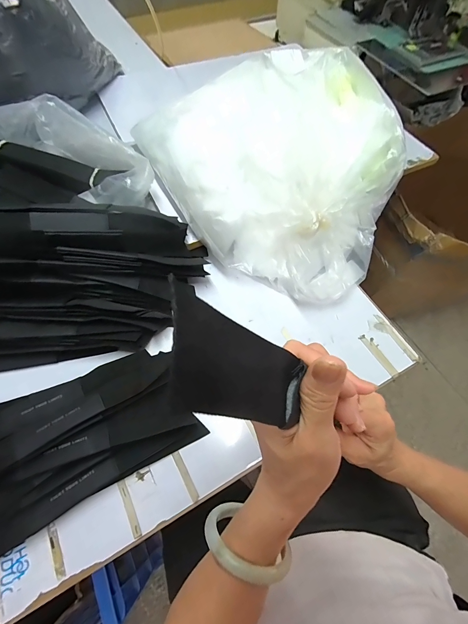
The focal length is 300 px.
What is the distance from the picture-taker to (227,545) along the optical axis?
0.704 feet

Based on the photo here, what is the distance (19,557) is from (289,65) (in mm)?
780

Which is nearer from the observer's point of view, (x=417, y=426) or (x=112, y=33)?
(x=112, y=33)

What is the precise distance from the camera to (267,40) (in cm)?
95.8

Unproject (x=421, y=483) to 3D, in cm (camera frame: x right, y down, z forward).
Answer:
(18.9, 17.3, 30.0)

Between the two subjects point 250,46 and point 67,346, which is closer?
point 67,346

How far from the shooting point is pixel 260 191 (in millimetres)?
443

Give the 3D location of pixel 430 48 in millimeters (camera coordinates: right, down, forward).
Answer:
(493, -661, 750)

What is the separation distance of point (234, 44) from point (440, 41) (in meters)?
0.593

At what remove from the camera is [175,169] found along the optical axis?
473mm

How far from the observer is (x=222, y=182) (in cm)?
43.5

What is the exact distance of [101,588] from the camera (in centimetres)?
53.0

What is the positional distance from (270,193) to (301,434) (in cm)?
36.9

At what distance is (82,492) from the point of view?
35.6 centimetres

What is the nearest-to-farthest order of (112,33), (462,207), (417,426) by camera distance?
(112,33) < (417,426) < (462,207)

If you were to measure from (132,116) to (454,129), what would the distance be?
3.877 feet

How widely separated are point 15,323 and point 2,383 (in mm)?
88

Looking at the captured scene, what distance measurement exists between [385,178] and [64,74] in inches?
26.14

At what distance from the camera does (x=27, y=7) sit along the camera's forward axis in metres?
0.522

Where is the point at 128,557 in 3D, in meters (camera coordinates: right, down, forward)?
(-0.247, 0.572, 0.697)

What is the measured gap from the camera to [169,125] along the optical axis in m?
0.473

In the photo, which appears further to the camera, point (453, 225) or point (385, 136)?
point (453, 225)

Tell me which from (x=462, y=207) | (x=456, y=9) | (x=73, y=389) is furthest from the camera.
(x=462, y=207)
